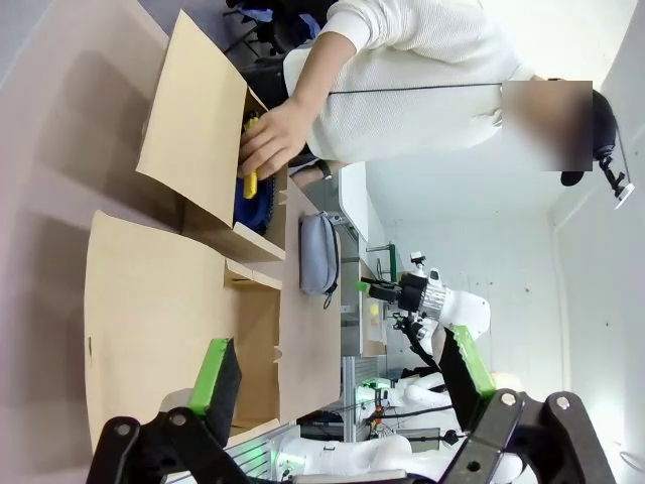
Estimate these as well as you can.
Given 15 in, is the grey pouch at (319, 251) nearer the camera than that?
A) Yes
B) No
B
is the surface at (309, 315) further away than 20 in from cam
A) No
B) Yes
B
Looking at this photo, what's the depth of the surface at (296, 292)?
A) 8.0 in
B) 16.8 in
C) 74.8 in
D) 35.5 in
D
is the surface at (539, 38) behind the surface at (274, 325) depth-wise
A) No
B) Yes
B
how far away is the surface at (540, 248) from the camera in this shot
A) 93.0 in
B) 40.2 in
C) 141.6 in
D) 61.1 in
C
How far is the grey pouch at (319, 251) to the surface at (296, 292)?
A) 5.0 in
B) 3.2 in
A
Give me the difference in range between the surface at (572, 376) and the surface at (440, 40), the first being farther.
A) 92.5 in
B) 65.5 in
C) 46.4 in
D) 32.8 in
A
